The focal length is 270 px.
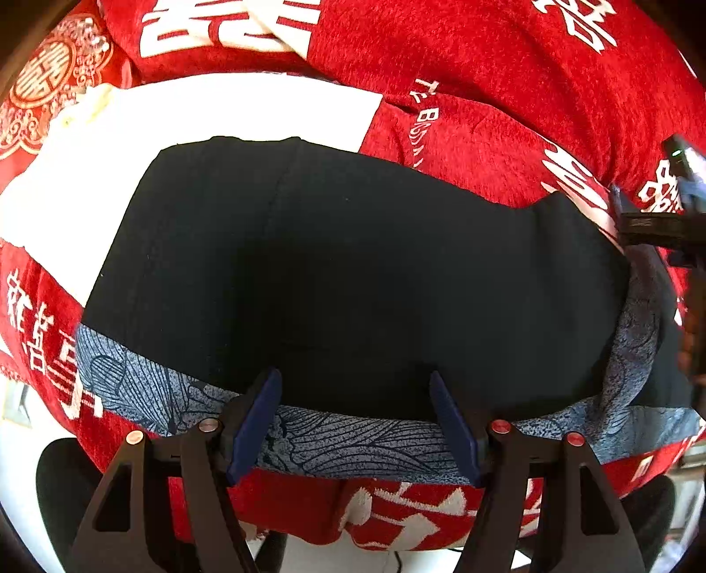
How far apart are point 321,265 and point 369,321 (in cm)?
3.4

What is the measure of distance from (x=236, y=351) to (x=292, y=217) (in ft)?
0.225

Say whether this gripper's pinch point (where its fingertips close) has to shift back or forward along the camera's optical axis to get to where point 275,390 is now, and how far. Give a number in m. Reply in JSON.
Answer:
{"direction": "back", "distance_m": 0.033}

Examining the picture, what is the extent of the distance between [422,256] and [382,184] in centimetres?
4.9

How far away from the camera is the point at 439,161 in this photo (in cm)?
24.7

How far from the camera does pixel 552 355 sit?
130 mm

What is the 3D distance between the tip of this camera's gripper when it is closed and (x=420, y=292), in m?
0.050

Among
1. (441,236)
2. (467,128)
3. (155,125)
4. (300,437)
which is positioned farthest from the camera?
(467,128)

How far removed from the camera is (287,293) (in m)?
0.118

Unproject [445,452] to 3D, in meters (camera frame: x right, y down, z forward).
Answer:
(0.037, 0.062, 0.094)

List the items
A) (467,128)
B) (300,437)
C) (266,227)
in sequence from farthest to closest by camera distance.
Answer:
(467,128), (266,227), (300,437)

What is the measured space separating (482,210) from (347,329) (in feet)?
0.396

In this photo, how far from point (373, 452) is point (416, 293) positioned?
76 millimetres

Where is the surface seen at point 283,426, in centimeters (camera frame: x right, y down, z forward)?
(-2.9, 5.1, 9.9)

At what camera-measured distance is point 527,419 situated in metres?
0.114

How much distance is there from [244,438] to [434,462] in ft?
0.245

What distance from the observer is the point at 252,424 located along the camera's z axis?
7.6 cm

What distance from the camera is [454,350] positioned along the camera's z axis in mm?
125

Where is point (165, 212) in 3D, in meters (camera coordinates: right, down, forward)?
(-0.102, -0.047, 0.115)

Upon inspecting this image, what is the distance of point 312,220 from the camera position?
5.10 inches

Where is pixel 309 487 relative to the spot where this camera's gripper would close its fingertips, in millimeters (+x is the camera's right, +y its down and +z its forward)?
(-27, 76, 2)

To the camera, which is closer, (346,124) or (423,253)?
(423,253)

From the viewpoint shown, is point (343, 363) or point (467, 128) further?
point (467, 128)

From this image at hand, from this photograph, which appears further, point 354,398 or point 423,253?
point 423,253

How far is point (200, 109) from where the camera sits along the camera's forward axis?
0.660 ft

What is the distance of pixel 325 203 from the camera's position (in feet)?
0.438

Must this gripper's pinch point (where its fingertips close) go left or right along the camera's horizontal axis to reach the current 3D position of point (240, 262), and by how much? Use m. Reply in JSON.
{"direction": "left", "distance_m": 0.053}
